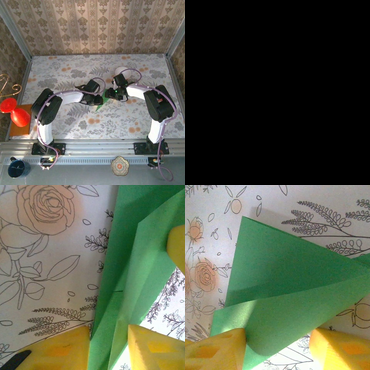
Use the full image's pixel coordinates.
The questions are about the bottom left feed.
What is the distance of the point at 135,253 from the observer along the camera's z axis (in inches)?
3.56

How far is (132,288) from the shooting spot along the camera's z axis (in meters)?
0.10

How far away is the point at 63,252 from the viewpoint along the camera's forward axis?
0.08m

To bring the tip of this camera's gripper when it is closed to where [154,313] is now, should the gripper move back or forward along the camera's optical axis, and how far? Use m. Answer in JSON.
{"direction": "forward", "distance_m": 0.022}

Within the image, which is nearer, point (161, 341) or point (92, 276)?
point (161, 341)

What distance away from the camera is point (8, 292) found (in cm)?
7.6

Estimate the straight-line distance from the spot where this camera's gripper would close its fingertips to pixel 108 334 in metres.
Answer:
0.01

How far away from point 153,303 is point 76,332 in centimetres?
6.5

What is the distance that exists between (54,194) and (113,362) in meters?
0.11

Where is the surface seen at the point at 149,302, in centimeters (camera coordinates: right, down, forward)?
(4.2, 1.8, 10.7)

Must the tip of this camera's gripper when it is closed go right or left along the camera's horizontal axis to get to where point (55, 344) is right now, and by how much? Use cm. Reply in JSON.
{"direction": "left", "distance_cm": 2.8}

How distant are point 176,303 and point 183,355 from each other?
77 mm

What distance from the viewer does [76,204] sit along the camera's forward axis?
0.08 metres

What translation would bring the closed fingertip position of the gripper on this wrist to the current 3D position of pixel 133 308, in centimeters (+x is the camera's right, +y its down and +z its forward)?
(1.8, -1.3, 0.9)

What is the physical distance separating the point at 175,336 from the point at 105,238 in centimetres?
11.3

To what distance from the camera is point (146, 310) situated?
0.11 metres

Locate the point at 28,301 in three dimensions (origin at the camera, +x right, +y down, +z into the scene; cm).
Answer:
(-3.3, 1.2, 8.0)

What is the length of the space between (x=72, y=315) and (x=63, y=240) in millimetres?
44

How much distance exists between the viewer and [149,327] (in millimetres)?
116

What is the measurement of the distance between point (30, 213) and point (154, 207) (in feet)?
0.23

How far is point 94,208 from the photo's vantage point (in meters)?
0.08

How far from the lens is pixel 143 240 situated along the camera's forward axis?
0.292 ft

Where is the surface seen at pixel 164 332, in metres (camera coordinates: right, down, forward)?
(0.063, 0.048, 0.125)
